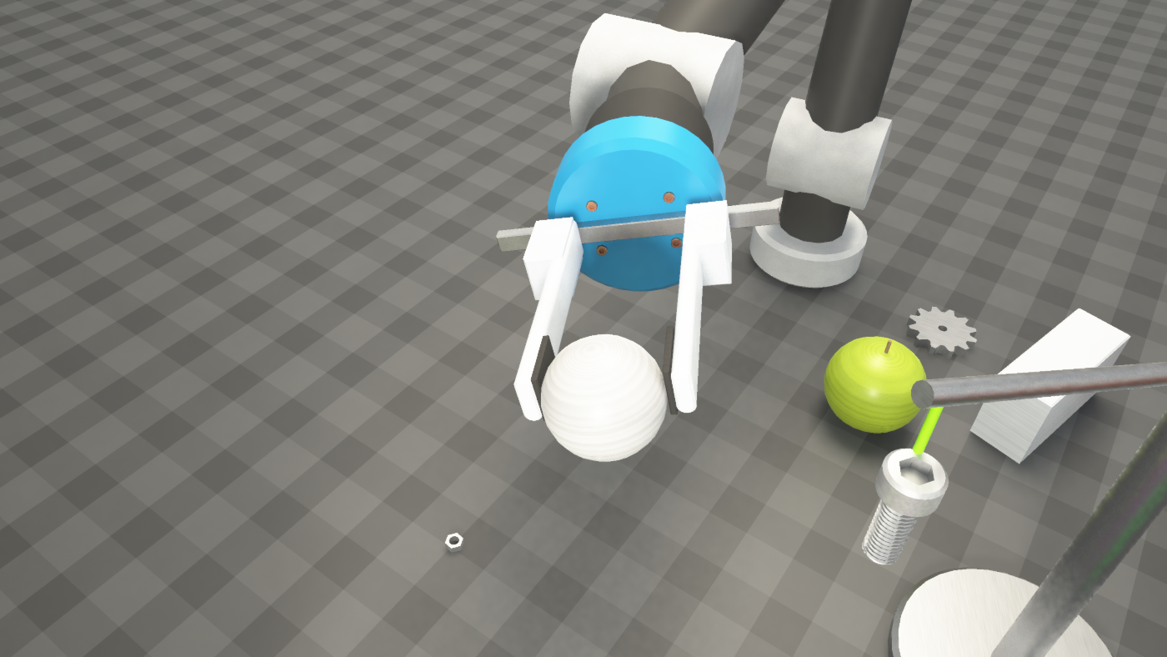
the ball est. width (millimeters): 41
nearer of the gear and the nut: nut
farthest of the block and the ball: block
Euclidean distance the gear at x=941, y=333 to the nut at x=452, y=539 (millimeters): 404
